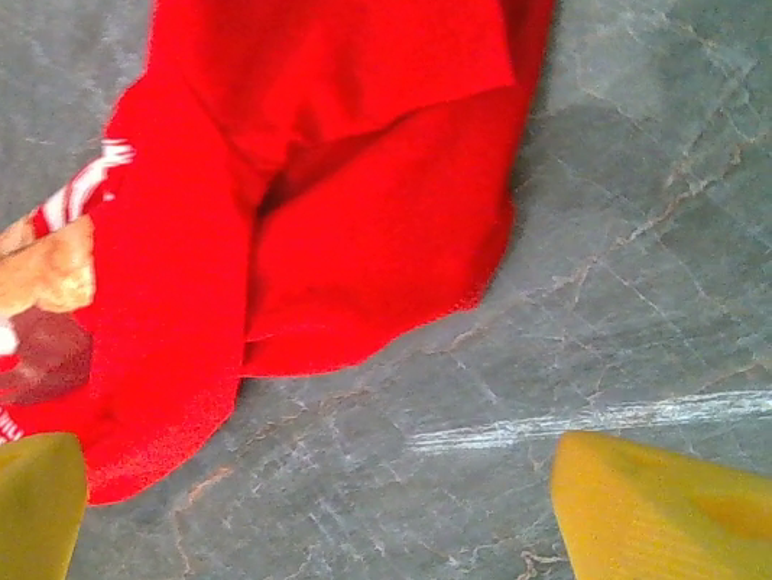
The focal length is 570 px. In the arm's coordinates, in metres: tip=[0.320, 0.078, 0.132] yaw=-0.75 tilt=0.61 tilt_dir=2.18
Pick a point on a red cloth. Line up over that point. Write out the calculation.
Red cloth: pixel (320, 120)
Spot straight below the gripper: (518, 258)
Offset right in the image ≈ -0.061 m
Offset up in the image ≈ 0.043 m
Image right, in the arm's axes = (cos(yaw), sin(yaw)) = (cos(-0.75), sin(-0.75)) = (0.732, -0.682)
Image up, in the arm's axes = (-sin(yaw), cos(yaw)) = (0.682, 0.732)
Move = offset right × image right + offset up × image up = -0.061 × (0.732, -0.682) + 0.043 × (0.682, 0.732) = (-0.015, 0.073) m
Goal = tip + move = (0.320, 0.078) + (-0.015, 0.073) = (0.305, 0.151) m
Length of the move = √((-0.015)² + 0.073²) = 0.075 m
Lined up before the move (within 0.02 m)? 0.075 ≥ 0.02, so no
